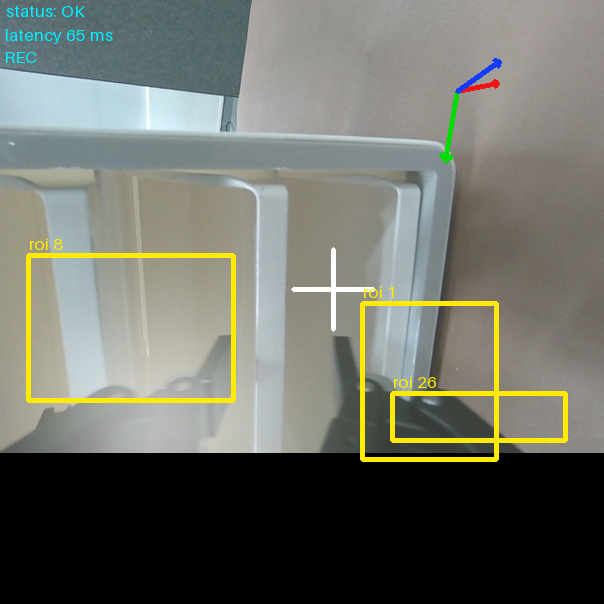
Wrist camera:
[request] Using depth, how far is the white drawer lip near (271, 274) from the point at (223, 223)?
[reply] Roughly 77 mm.
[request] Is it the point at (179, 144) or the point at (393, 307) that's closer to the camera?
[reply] The point at (179, 144) is closest.
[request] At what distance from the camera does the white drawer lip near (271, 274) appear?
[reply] Roughly 141 mm.
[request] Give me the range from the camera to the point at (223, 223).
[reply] It's 208 mm away.
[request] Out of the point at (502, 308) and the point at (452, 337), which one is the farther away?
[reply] My answer is the point at (452, 337).
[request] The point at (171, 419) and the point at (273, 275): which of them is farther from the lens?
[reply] That would be the point at (273, 275).
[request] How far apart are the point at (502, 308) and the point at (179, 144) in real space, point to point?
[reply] Best guess: 142 mm.
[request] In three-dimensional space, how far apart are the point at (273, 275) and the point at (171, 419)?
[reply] Around 61 mm.
